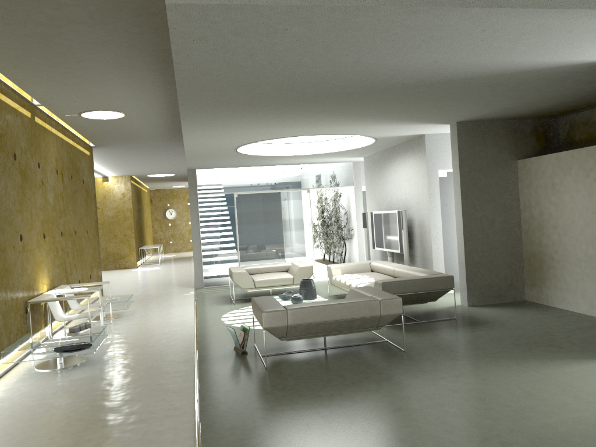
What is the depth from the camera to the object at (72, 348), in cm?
570.6
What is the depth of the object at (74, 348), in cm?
570.6
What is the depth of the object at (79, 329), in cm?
605.6
